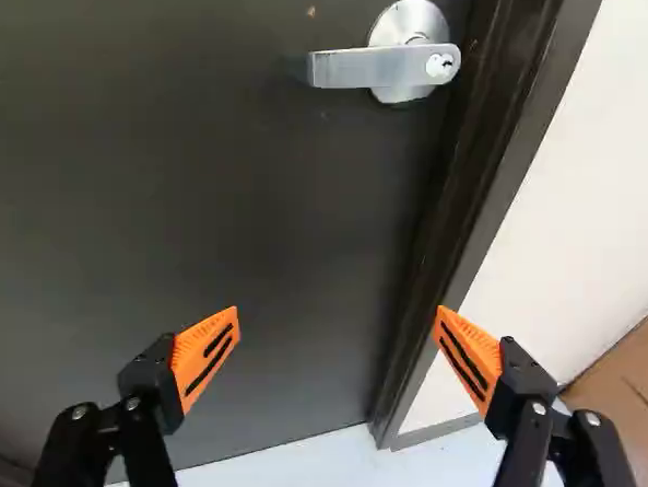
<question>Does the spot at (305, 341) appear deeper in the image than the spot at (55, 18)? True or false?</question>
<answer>True</answer>
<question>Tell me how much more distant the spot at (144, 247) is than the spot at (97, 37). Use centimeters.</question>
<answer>~11.0 cm</answer>
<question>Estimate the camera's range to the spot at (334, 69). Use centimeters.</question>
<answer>~21.0 cm</answer>
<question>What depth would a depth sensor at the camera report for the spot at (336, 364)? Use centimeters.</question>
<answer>~57.2 cm</answer>
